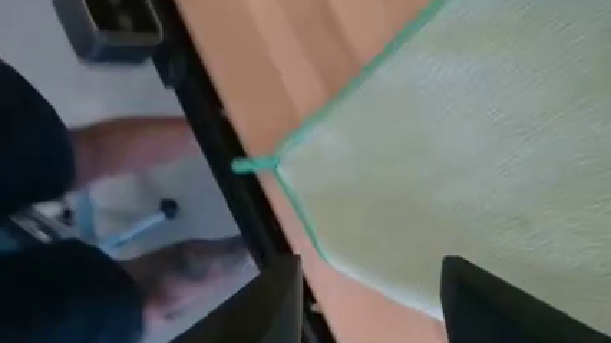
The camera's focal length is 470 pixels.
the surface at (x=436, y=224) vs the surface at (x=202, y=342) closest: the surface at (x=202, y=342)
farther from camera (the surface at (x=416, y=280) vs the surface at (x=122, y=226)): the surface at (x=122, y=226)
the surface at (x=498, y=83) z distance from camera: 20.3 centimeters
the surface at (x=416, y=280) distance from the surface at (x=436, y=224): 3.5 centimeters
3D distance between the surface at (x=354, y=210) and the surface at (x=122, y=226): 157.3 centimeters
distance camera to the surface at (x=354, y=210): 25.8 centimeters
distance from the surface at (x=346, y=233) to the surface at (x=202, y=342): 20.4 centimeters
